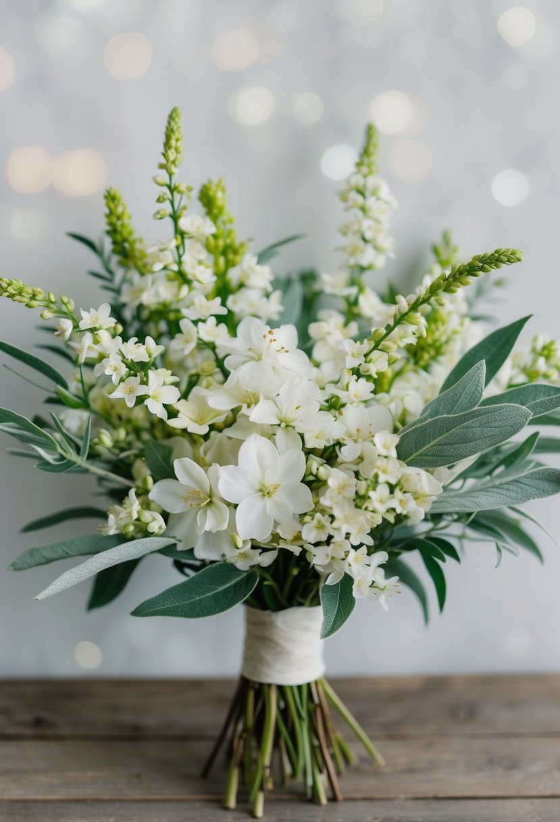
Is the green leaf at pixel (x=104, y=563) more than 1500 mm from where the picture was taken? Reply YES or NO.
NO
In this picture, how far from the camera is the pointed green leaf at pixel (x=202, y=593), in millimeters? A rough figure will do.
640 mm
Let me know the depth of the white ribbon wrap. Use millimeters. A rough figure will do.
700 mm
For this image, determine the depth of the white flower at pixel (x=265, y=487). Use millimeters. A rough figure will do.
608 mm
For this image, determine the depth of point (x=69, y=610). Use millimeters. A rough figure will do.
840 mm
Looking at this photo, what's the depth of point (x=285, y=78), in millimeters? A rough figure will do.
800 mm
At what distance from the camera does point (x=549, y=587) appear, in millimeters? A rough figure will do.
866 mm
